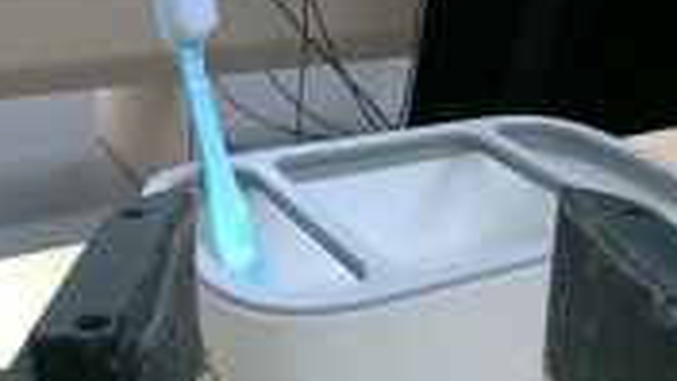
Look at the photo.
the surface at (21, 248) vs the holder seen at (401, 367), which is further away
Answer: surface at (21, 248)
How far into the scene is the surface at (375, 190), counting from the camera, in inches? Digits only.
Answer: 10.1
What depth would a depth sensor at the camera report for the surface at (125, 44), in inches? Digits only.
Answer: 63.9
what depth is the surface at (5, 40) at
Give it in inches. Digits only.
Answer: 58.8
